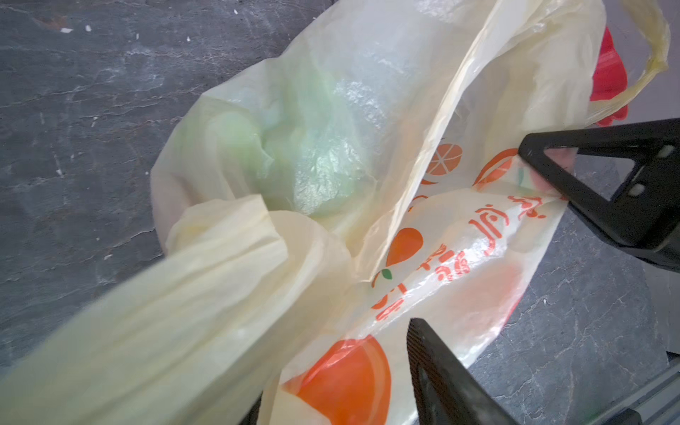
Let me check the distance from point (578, 265) to point (112, 25). Answer in cm. Leave out the unit.
Answer:
65.7
Given 60 centimetres, is point (578, 265) nearer the camera than that?
Answer:
Yes.
Who's farther from the camera here, point (93, 273) or point (208, 21)?
Answer:
point (208, 21)
What's the distance from my viewpoint to point (205, 69), in cm? Leave out the unit.
Answer:
22.9
I'd like to know the distance between point (208, 21) and point (93, 273). Answer in cm. Leave out the unit.
Answer:
23.3
Need to know the nearer one: point (541, 201) or point (428, 335).
Answer:
point (428, 335)
How far away from the viewer does point (112, 25) sit, in cm? Leave out the unit.
Answer:
20.8
